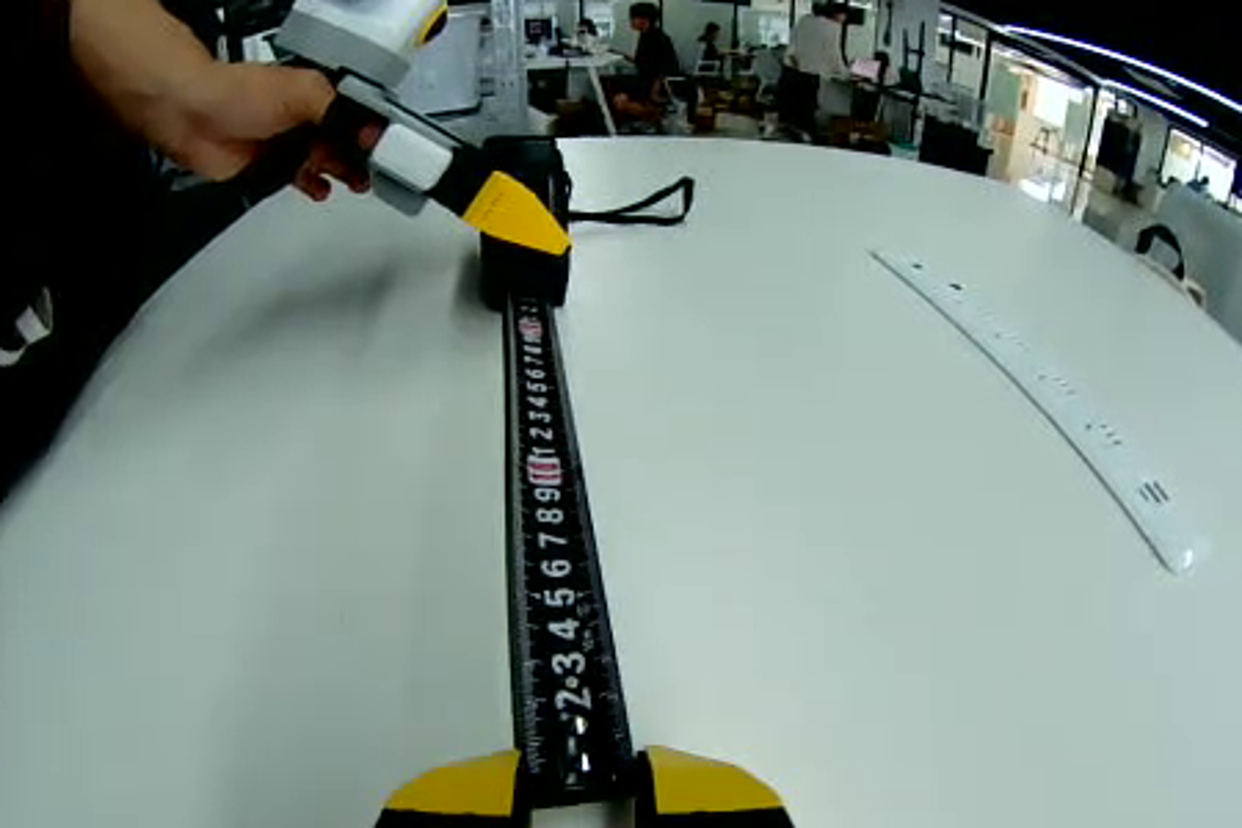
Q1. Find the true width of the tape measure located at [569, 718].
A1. Somewhere near 2.4 centimetres.

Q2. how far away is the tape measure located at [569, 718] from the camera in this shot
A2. The depth is 11.9 centimetres.

